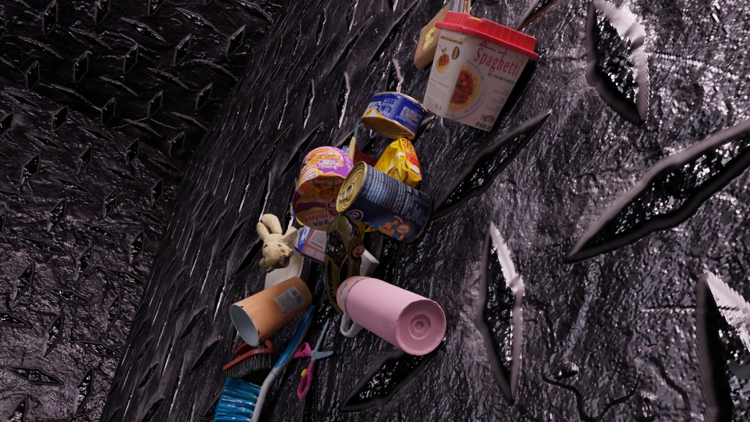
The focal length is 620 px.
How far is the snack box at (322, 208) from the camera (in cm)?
109.1
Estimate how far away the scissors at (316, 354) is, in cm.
96.5
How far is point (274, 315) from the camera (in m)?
0.988
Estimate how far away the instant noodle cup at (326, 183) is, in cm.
96.6
